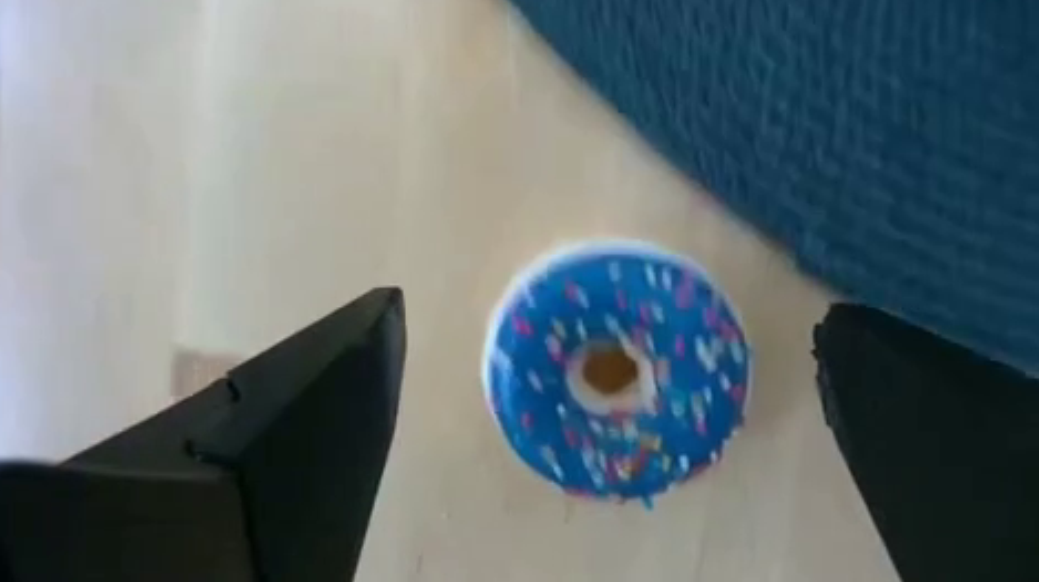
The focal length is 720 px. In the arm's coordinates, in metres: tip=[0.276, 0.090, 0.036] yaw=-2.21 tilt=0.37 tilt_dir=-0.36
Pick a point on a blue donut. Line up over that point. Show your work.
Blue donut: at (616, 375)
Spot straight below the gripper: (621, 311)
Gap right in the image ~ 0.000 m
Gap up in the image ~ -0.013 m
Image right, in the arm's axes = (cos(yaw), sin(yaw)) = (cos(-2.21), sin(-2.21)) = (-0.597, -0.803)
Image up, in the arm's axes = (-sin(yaw), cos(yaw)) = (0.803, -0.597)
Move = gap right * image right + gap up * image up = 0.000 * (-0.597, -0.803) + (-0.013) * (0.803, -0.597) = (-0.010, 0.008) m
Target = tip + move = (0.276, 0.090) + (-0.010, 0.008) = (0.266, 0.098) m
Distance to move = sqrt((-0.010)**2 + 0.008**2) = 0.013 m
Lined up already (within 0.02 m)? 0.013 < 0.02, so yes
